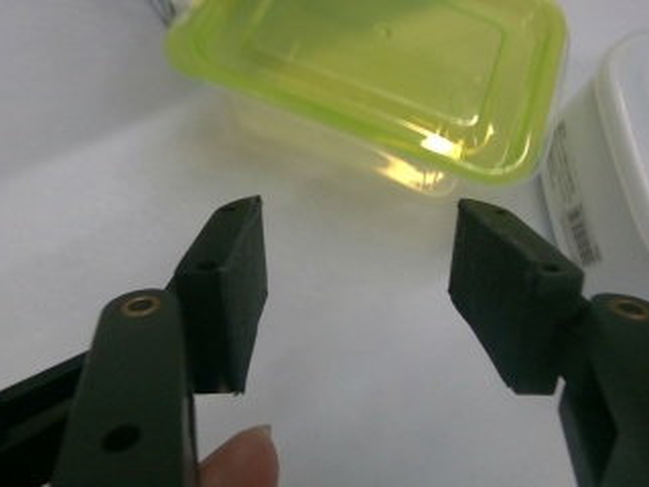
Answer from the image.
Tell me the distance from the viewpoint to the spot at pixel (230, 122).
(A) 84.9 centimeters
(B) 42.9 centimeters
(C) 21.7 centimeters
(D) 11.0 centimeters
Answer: C
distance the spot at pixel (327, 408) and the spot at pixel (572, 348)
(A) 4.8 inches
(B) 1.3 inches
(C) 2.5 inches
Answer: A
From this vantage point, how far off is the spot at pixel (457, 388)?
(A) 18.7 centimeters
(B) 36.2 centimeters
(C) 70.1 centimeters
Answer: A
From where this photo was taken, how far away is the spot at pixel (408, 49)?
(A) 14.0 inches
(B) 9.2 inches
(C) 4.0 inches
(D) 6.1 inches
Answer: B
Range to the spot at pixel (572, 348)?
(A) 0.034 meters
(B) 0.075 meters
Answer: B
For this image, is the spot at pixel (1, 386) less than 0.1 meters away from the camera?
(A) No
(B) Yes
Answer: A
